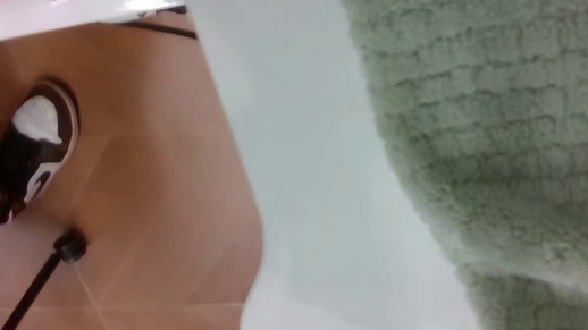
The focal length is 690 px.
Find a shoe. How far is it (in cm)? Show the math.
Position in the image: (30, 146)
Edges: (4, 135), (54, 174)
Size in pixels = sqrt((54 - 4)^2 + (174 - 135)^2) = 63 px
True size ≈ 10.1 cm
Depth = focal length * true size / size in pixels = 690 * 10.1 / 63 = 110.6 cm
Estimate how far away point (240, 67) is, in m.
0.180
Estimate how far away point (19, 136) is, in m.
1.138
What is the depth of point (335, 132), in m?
0.184
